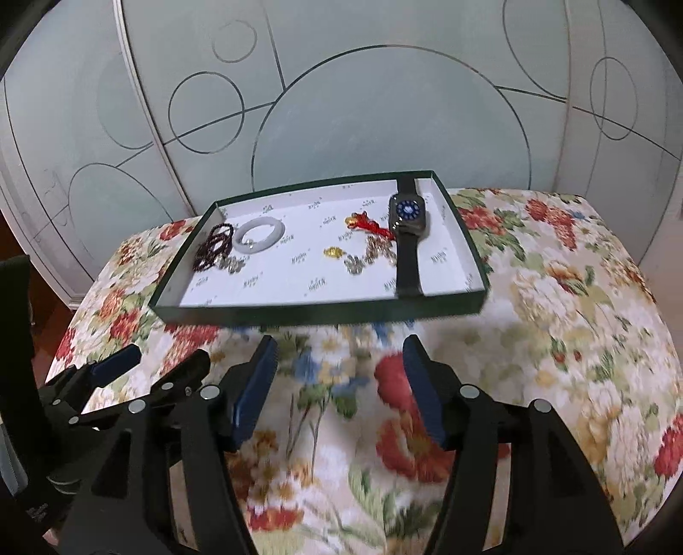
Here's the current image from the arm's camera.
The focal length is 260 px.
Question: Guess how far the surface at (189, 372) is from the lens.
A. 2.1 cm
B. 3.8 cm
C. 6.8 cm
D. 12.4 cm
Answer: D

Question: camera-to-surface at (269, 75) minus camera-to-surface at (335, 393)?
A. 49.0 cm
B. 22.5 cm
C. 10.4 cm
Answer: C

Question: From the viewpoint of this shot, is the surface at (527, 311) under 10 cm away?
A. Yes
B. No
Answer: B

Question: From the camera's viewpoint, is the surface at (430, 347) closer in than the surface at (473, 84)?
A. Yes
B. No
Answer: A

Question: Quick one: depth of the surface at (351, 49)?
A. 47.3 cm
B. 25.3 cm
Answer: B

